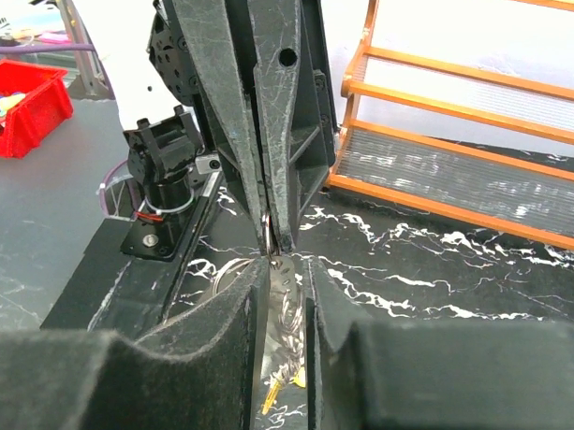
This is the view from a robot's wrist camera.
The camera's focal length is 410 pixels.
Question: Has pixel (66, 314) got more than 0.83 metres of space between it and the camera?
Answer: no

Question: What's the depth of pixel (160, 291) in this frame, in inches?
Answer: 19.3 inches

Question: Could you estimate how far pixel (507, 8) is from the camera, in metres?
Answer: 0.609 metres

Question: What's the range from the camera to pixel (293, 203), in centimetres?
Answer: 16.1 centimetres

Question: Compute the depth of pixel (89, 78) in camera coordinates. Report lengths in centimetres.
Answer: 78.5 centimetres

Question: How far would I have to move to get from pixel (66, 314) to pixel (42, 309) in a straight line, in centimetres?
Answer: 2.9 centimetres

